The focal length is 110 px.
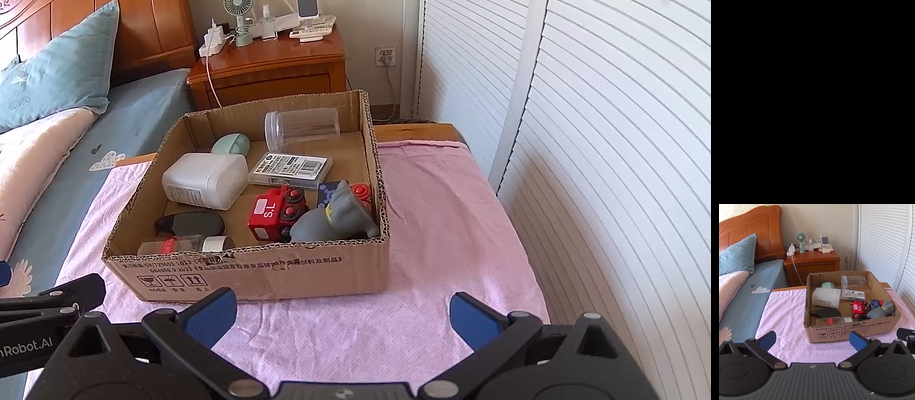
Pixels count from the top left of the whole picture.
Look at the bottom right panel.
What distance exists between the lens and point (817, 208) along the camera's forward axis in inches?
35.08

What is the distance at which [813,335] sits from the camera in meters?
0.253

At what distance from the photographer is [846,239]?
1.156m

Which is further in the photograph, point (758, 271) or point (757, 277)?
point (758, 271)

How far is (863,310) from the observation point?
29.9 centimetres

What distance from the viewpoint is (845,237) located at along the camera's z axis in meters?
1.137

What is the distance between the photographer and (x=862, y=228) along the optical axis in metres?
0.948

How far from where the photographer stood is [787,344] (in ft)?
0.927

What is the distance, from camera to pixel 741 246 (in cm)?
76.2

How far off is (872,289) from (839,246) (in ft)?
3.335

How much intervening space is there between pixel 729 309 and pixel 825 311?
22.69 inches

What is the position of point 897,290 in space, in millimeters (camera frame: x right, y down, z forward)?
(541, -82, 609)

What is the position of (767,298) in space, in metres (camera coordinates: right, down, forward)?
(-0.276, -0.020, 0.582)

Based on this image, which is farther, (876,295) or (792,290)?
(792,290)

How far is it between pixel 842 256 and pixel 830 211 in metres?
0.588

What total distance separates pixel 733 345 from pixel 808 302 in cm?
26.4

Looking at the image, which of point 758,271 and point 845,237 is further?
point 845,237
